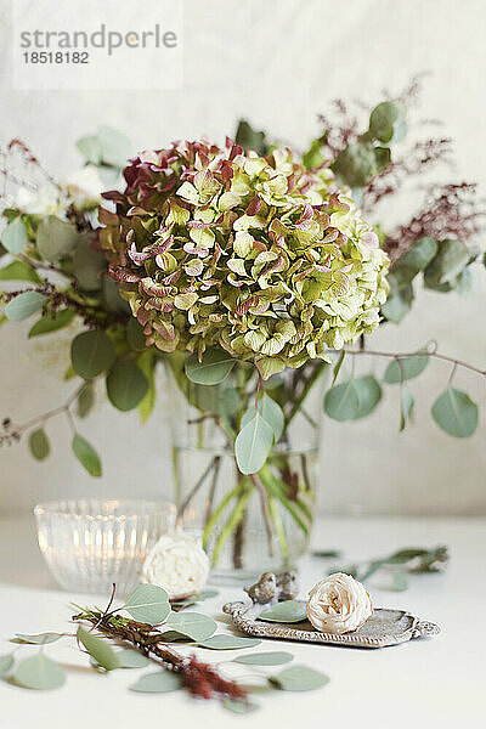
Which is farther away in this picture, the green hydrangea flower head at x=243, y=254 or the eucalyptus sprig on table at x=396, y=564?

The eucalyptus sprig on table, it's more distant.

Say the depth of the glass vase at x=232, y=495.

Looks like 118.8 cm.

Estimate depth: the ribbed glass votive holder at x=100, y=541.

Close to 113.1 cm.

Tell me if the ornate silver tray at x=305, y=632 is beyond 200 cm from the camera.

No

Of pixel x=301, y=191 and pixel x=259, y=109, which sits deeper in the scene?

Pixel x=259, y=109, I'd say.

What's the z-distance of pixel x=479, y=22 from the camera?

143.5 cm, roughly.

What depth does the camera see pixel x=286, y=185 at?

Estimated at 107.6 cm.

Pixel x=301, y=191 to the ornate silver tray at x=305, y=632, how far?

~34.1 cm

